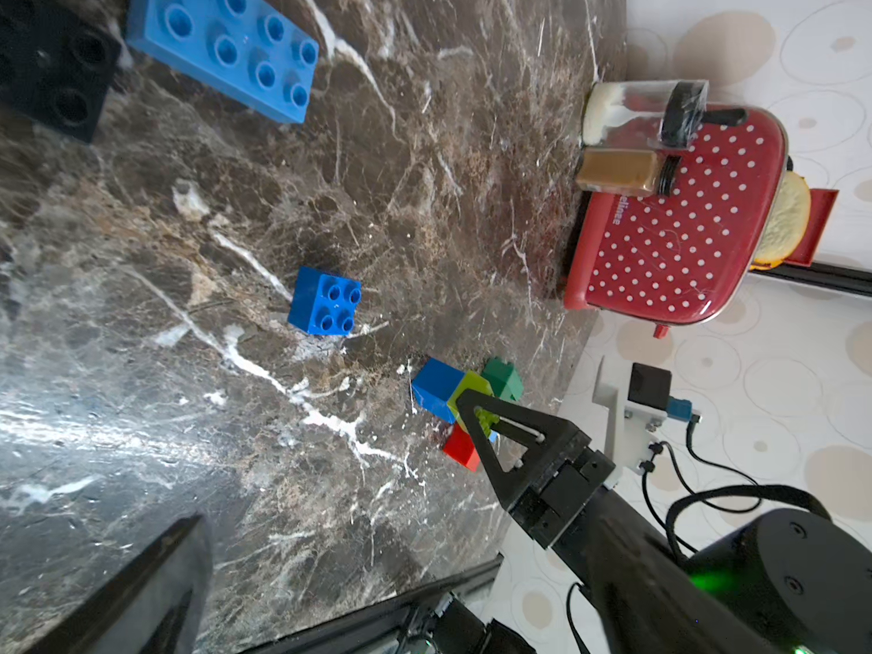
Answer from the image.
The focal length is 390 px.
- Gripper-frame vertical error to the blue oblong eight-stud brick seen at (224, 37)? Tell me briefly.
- A correction of 0.109 m up.
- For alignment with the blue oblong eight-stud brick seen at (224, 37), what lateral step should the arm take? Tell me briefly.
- Around 0.060 m left.
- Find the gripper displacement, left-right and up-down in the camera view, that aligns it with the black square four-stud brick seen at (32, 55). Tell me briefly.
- Move the gripper 0.099 m left and 0.100 m up.
